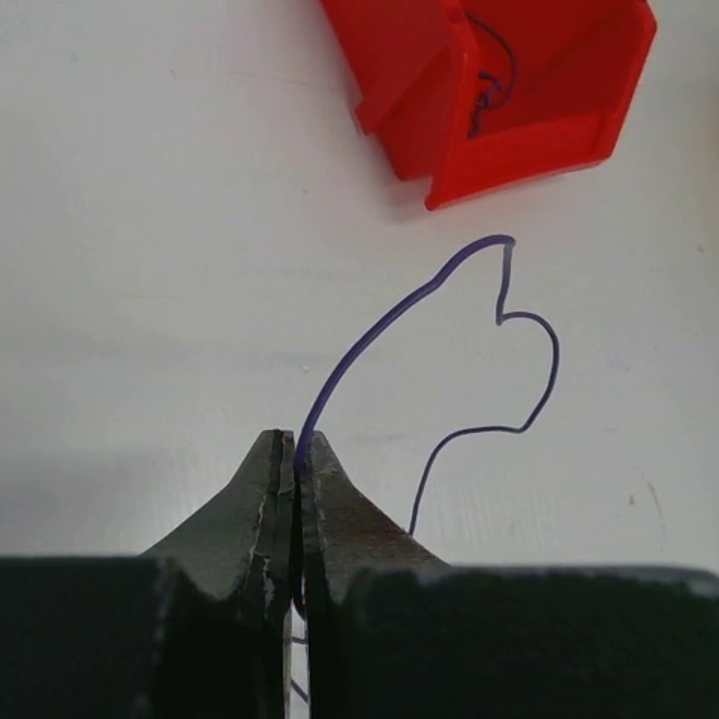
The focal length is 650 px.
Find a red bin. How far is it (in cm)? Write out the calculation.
Pixel: (560, 89)
Edges: (355, 105), (629, 105)
Apparent size = 629 - 355 = 274 px
Actual size ≈ 13.2 cm
Distance = focal length × actual size / apparent size = 650 × 13.2 / 274 = 31.3 cm
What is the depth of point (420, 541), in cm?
27.7
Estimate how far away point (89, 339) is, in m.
0.244
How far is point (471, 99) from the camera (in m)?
0.257
